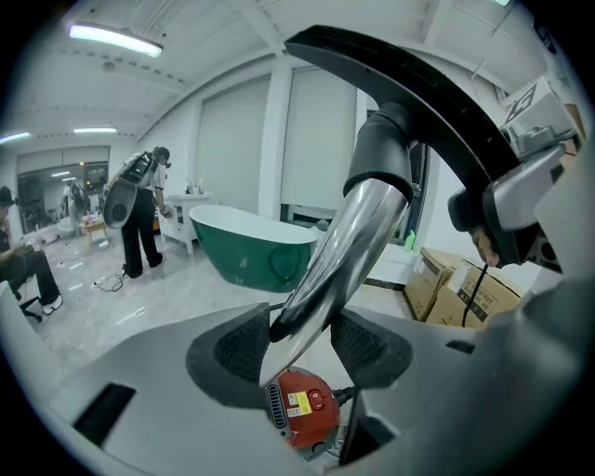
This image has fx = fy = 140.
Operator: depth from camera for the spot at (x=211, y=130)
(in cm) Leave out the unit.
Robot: 174.6
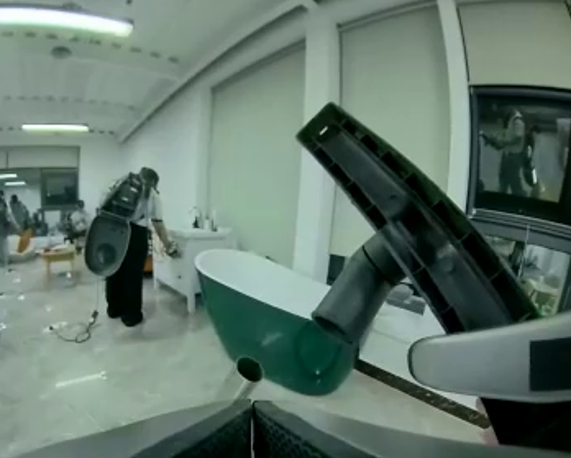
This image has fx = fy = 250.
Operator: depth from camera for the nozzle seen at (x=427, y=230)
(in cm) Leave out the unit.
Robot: 14.6
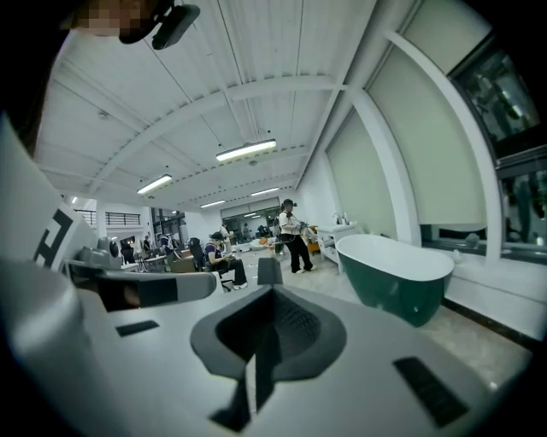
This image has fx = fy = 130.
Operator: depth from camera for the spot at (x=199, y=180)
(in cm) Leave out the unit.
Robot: 349.4
